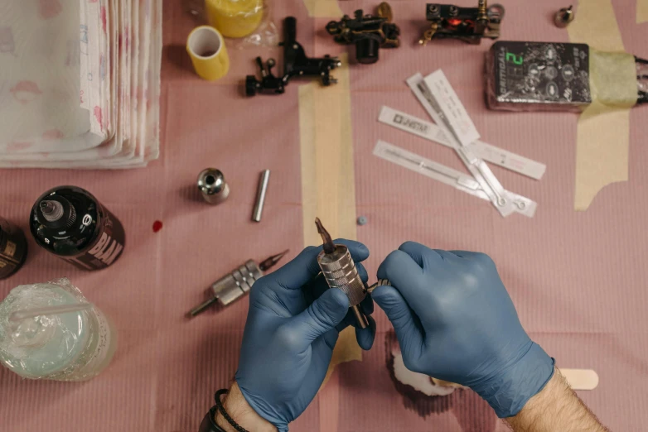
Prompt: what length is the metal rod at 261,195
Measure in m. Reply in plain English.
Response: The actual length of the metal rod at 261,195 is close to 0.057m.

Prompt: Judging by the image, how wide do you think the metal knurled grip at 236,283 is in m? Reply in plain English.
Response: The physical width of the metal knurled grip at 236,283 comes out to 0.027m.

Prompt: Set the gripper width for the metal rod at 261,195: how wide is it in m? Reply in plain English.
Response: The metal rod at 261,195 is roughly 0.008m across.

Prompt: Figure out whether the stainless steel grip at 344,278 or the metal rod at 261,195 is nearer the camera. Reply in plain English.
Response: Weighing the metal rod at 261,195 against the stainless steel grip at 344,278 for camera distance, the nearer is the stainless steel grip.

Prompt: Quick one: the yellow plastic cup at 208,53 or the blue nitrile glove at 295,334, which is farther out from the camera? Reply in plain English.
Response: Comparing how far the blue nitrile glove at 295,334 and the yellow plastic cup at 208,53 are from the camera, the farther is the yellow plastic cup.

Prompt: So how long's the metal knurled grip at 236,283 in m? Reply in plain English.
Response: The length of the metal knurled grip at 236,283 is about 0.053m.

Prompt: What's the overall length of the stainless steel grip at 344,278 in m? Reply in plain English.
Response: Judging from the image, the stainless steel grip at 344,278 is about 0.066m long.

